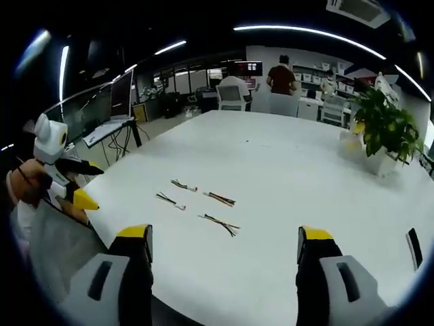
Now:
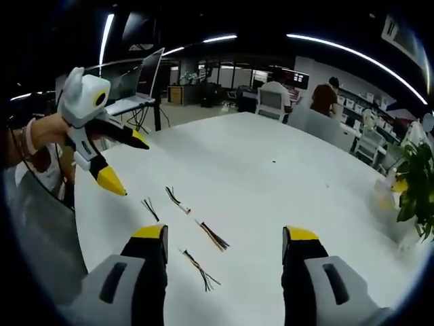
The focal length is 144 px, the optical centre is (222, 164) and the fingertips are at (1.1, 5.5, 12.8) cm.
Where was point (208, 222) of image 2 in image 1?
[213, 191]
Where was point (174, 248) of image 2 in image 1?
[195, 215]
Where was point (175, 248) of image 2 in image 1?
[196, 215]
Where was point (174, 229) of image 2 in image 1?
[190, 204]
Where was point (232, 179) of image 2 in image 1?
[219, 161]
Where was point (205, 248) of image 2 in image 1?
[219, 208]
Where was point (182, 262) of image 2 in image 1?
[206, 223]
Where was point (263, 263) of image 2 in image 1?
[268, 206]
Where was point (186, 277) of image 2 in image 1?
[213, 232]
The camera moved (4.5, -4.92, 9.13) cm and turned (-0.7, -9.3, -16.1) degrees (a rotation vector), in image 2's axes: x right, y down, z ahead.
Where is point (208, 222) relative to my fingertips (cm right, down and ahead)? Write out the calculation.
In image 1: (213, 191)
Lens distortion: too large to triangulate
Depth by eye ≈ 26.1 cm
Right of the camera ≈ -2.7 cm
Down from the camera ≈ 11.1 cm
Offset = (right, down, depth) - fingertips = (-2.7, 11.1, 26.1) - (1.1, 5.5, 12.8) = (-3.8, 5.6, 13.3) cm
Between the fingers? no
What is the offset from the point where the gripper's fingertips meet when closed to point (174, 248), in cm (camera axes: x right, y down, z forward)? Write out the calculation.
In image 1: (195, 215)
Lens distortion: too large to triangulate
Depth by eye ≈ 20.5 cm
Right of the camera ≈ -8.1 cm
Down from the camera ≈ 14.2 cm
Offset = (right, down, depth) - fingertips = (-8.1, 14.2, 20.5) - (1.1, 5.5, 12.8) = (-9.2, 8.7, 7.7) cm
Between the fingers? no
